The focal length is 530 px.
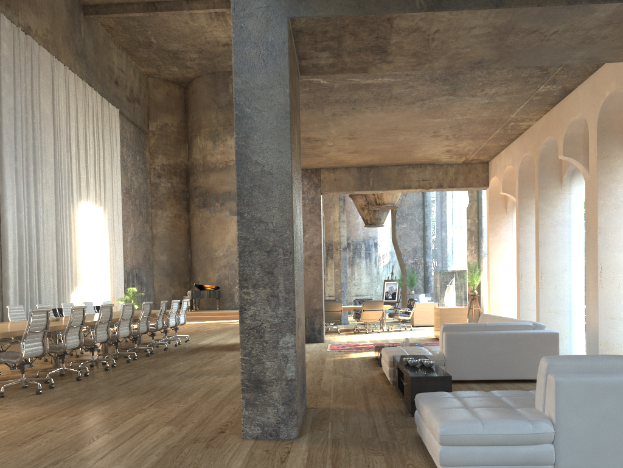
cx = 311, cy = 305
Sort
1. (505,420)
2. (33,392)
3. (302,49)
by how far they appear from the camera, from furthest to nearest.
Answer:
1. (33,392)
2. (302,49)
3. (505,420)

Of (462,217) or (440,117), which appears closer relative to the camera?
(440,117)

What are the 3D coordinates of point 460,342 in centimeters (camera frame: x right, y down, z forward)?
(180, 44, 643)

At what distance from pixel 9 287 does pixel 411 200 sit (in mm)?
12442

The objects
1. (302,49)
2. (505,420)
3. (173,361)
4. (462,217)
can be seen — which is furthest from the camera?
(462,217)

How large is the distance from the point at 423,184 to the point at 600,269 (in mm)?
5469

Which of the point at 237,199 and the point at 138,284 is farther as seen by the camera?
the point at 138,284

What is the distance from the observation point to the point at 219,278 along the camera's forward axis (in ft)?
84.0

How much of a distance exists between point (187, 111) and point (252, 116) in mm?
25114

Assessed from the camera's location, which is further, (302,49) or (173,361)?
(173,361)

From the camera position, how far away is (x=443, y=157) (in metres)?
11.1

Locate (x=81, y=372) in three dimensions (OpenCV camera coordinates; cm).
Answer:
(-351, 100, 817)

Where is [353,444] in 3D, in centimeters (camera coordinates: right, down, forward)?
(31, 104, 402)

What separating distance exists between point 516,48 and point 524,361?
345 centimetres

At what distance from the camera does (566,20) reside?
4.25 meters

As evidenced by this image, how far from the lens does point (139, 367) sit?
8.50m

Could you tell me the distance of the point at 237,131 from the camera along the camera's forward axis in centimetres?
416

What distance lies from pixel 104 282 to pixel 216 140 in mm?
9383

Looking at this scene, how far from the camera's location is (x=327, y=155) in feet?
35.1

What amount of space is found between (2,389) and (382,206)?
12.1 m

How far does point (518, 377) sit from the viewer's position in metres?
6.41

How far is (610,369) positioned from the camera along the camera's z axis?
3.26m

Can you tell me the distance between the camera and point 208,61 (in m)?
24.0
